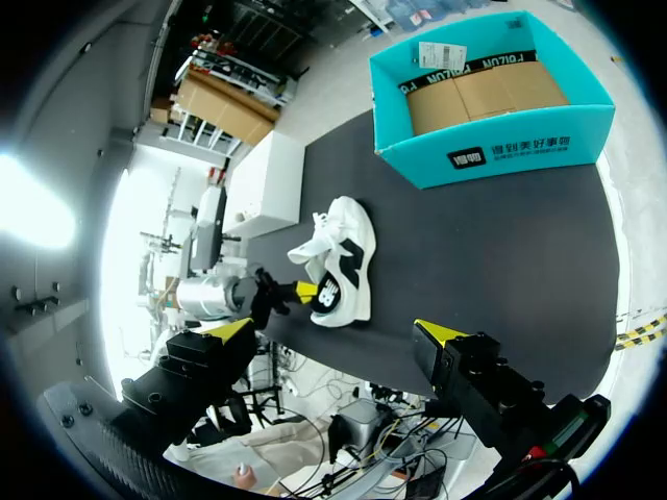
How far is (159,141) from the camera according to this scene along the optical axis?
3.459 meters

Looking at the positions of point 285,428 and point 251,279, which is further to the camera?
point 285,428

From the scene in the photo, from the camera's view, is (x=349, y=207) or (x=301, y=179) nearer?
(x=349, y=207)

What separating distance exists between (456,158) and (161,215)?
5.134 m

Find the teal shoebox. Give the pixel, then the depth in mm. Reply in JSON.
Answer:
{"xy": [491, 99], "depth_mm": 296}

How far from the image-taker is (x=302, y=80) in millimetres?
2775

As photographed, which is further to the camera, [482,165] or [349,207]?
[349,207]

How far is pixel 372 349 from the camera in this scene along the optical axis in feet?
1.418

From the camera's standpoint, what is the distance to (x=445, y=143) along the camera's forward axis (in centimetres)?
25.4

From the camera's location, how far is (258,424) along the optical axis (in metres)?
2.043

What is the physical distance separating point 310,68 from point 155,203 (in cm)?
403.8

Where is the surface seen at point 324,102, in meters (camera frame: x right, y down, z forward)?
(-0.109, -1.642, 2.167)

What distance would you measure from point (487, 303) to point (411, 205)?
242mm

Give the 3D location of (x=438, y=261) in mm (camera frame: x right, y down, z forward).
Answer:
(189, 31, 369)

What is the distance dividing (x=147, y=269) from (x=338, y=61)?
10.394 feet

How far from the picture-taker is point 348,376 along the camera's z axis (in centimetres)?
135.6

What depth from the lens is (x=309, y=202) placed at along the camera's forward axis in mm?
678

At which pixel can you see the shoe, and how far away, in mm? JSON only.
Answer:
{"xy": [338, 267], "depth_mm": 421}

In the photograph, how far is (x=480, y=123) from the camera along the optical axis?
0.645ft
